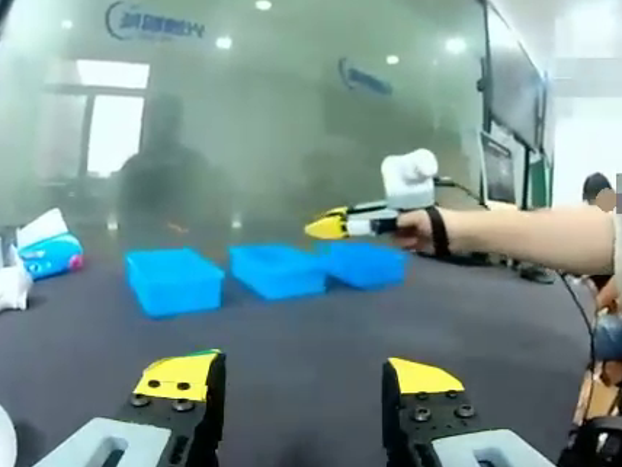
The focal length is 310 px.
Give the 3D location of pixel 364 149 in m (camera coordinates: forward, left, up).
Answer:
(0.905, -0.161, 0.256)

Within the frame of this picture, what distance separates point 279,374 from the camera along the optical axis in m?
0.274

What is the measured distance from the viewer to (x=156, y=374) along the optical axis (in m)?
0.075

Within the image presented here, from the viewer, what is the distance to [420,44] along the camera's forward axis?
0.983 meters

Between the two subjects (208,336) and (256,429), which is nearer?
(256,429)

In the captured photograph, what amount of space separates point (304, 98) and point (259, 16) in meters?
0.257

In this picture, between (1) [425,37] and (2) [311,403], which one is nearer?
(2) [311,403]

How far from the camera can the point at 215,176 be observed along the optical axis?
2.183 ft

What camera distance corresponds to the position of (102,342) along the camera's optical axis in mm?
269

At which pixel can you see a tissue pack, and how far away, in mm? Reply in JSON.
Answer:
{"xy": [50, 248], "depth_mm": 394}

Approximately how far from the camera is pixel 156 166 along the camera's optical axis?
1.914 ft

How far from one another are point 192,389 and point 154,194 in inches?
24.22

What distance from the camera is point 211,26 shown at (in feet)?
1.898

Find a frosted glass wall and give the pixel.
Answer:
[256,95]

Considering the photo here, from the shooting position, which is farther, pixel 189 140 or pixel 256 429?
pixel 189 140

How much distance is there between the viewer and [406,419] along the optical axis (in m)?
0.068

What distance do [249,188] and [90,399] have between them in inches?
23.39

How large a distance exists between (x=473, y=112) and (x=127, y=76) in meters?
1.429

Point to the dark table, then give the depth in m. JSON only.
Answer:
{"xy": [285, 335], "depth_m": 0.359}

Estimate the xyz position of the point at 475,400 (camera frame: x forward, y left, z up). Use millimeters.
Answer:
(226, -154, -156)
